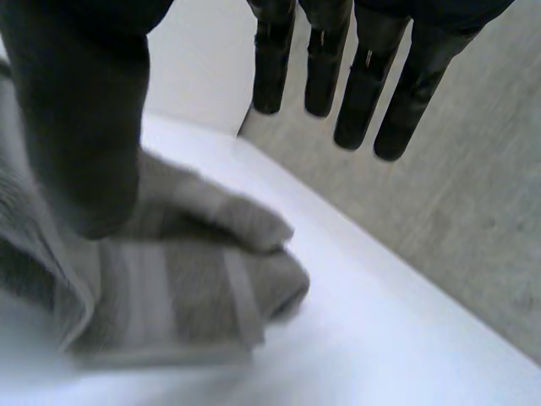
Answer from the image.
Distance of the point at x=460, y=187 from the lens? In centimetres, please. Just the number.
60

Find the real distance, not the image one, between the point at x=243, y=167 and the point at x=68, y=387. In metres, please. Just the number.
0.56

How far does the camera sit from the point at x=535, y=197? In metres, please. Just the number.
0.53

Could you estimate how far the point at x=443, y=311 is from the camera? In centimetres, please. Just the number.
53

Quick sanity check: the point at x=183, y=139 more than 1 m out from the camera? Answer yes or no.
No.

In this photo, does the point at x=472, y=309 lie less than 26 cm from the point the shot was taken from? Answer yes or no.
No.

